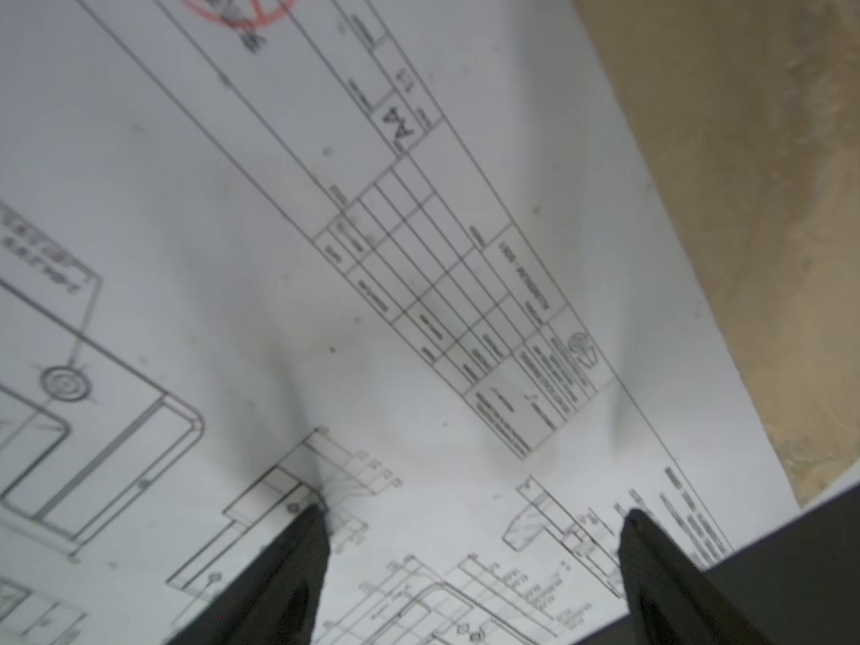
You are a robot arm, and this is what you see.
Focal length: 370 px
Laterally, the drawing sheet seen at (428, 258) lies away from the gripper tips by 1.2 centimetres left.
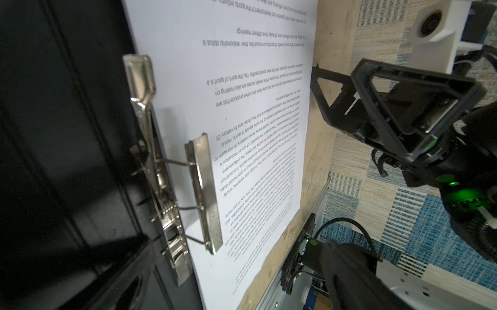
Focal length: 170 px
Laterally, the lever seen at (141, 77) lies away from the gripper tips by 4.0 centimetres left.
